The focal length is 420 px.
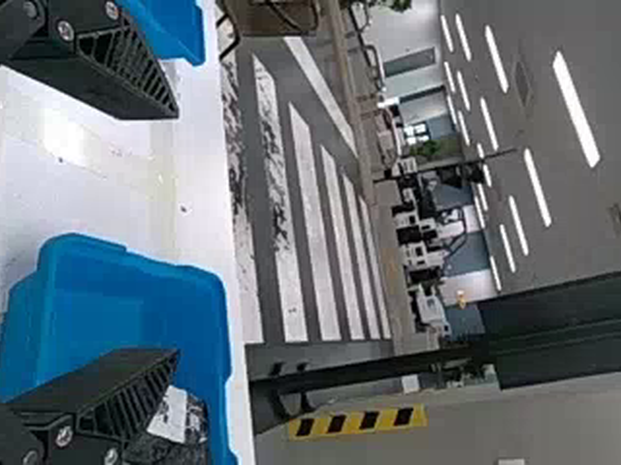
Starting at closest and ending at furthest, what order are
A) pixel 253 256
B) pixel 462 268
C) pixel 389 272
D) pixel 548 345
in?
pixel 548 345 → pixel 253 256 → pixel 389 272 → pixel 462 268

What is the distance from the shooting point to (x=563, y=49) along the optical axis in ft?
13.615

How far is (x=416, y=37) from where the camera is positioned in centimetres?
806.6

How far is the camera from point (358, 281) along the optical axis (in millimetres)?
5089

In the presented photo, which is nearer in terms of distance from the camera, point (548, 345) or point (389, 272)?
point (548, 345)

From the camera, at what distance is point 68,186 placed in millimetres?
435

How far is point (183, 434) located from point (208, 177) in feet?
1.379

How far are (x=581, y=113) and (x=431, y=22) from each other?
15.925 feet

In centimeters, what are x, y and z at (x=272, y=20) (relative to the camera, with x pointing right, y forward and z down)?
(-18.3, 205.9, -104.2)

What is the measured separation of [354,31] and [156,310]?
337.78 inches

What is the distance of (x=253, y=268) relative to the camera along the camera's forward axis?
252.0 centimetres

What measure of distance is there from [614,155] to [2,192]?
4448 mm

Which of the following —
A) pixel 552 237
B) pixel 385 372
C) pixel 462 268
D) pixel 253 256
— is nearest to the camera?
pixel 385 372

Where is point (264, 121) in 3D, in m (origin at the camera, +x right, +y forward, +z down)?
(-0.349, 3.284, -0.867)

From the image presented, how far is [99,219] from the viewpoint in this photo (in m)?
0.465

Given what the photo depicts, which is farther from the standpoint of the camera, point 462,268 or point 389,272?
point 462,268

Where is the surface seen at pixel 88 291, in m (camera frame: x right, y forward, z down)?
(-0.220, 0.428, 0.059)

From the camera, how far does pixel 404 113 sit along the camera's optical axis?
348.09 inches

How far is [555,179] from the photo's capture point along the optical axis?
539.6 centimetres

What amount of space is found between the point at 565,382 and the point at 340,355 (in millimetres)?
1989

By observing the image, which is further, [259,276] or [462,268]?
[462,268]

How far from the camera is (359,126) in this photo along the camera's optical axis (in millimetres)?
7274

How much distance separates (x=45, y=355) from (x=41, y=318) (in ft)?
0.086
